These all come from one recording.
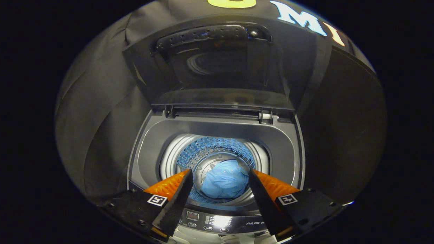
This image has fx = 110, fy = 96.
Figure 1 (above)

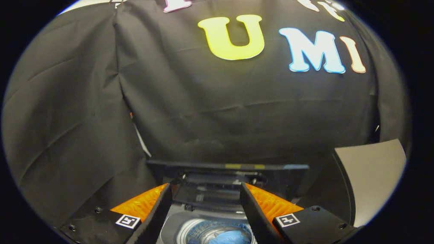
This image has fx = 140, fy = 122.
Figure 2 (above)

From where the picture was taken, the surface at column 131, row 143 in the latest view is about 62 centimetres away.
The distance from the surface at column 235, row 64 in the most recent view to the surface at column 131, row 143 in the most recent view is 70 centimetres.
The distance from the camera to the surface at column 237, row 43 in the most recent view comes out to 59 centimetres.
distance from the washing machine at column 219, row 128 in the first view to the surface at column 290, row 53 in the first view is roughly 23 centimetres
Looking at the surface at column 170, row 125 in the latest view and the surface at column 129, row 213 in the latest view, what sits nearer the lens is the surface at column 129, row 213 in the latest view.
